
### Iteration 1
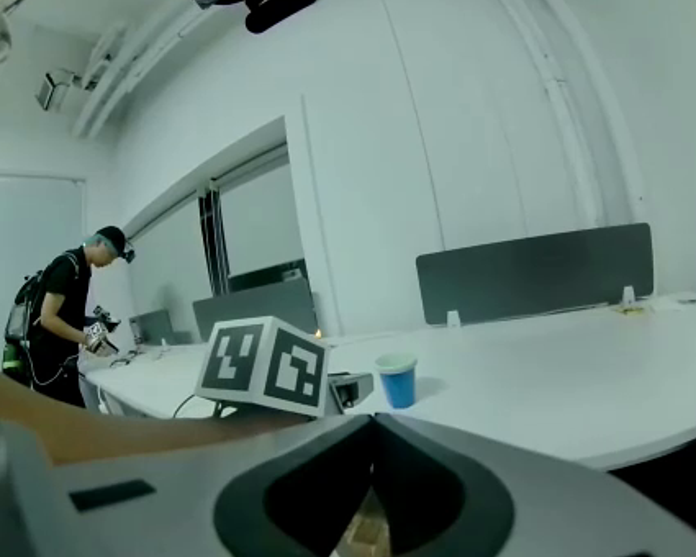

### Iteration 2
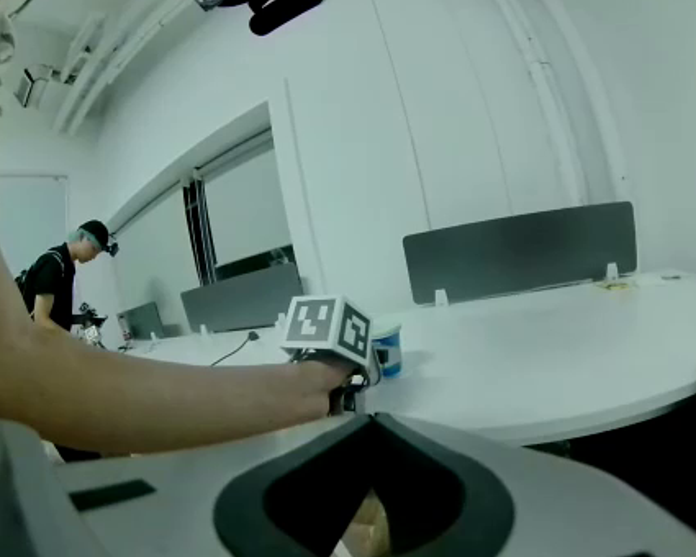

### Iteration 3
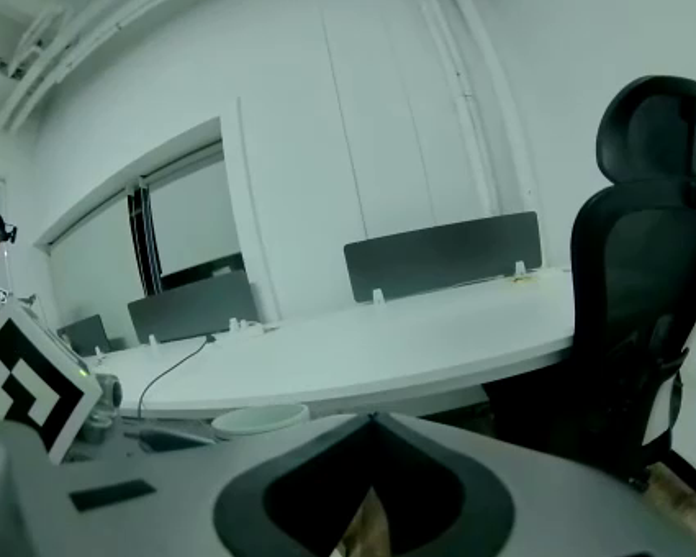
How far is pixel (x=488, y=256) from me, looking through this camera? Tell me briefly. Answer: Close to 0.884 m.
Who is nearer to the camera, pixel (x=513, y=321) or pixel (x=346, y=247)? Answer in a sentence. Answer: I'd say pixel (x=513, y=321).
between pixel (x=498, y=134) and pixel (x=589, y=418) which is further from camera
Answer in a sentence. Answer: Pixel (x=498, y=134) is deeper.
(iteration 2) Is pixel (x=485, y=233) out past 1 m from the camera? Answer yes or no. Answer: No.
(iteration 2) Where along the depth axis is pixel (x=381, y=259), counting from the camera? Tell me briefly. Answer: Roughly 0.944 m from the viewpoint.
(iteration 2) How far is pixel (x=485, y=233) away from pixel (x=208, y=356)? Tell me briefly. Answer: About 1.012 m.
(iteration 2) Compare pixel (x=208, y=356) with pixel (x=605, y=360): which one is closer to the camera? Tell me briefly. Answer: Should be pixel (x=605, y=360).
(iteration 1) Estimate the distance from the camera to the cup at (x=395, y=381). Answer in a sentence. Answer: I'd say 0.380 m.
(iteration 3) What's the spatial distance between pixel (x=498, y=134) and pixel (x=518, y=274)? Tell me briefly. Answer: roughly 0.635 m
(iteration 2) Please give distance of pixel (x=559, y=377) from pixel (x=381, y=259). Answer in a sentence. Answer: It's about 0.734 m.
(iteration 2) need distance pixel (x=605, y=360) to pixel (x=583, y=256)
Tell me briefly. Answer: Around 0.529 m, point to point.
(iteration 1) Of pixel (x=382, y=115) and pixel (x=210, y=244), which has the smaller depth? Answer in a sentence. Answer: Pixel (x=382, y=115) is closest.
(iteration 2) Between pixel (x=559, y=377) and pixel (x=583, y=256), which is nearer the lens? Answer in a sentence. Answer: It looks like pixel (x=559, y=377) is nearer.
